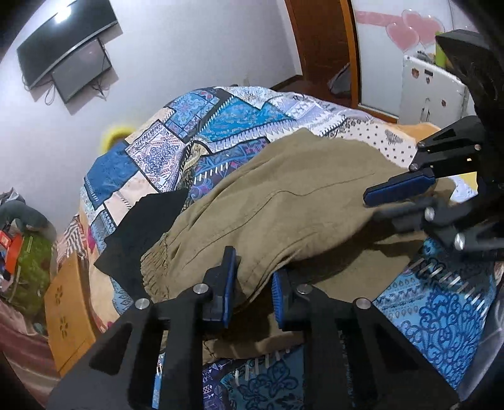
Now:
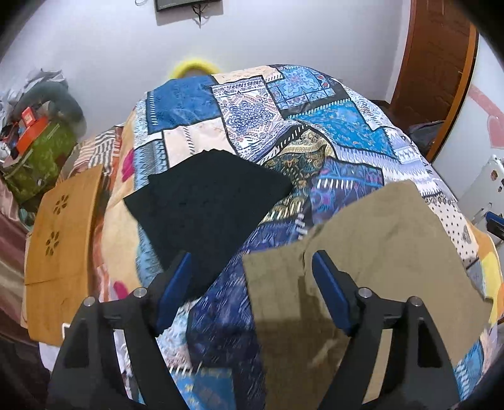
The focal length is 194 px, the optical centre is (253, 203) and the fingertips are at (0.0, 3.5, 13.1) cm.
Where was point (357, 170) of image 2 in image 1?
[233, 151]
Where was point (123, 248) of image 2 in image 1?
[105, 298]
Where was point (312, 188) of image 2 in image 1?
[191, 186]
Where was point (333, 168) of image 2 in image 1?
[206, 162]
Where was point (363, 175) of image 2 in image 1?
[241, 152]
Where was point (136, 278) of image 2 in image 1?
[116, 312]
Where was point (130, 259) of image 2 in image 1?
[111, 303]
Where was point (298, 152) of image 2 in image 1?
[190, 166]
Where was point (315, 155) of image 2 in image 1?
[199, 160]
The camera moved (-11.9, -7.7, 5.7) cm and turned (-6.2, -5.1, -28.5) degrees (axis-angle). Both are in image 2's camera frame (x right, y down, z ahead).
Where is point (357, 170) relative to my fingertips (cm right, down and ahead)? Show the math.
In image 1: (233, 151)
Lens distortion: too large to triangulate
Depth ≈ 28.2 cm
Right of the camera ≈ 17.2 cm
Down from the camera ≈ -5.4 cm
Offset = (right, down, depth) - fingertips = (17.2, -5.4, 28.2) - (0.0, 3.5, 13.1) = (17.2, -8.9, 15.1) cm
Would the fingertips close on that exact spot? no
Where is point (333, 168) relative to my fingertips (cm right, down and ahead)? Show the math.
In image 1: (206, 162)
Lens distortion: too large to triangulate
Depth ≈ 26.2 cm
Right of the camera ≈ 11.7 cm
Down from the camera ≈ -5.1 cm
Offset = (right, down, depth) - fingertips = (11.7, -5.1, 26.2) - (0.0, 3.5, 13.1) = (11.7, -8.6, 13.1) cm
Would the fingertips close on that exact spot? no
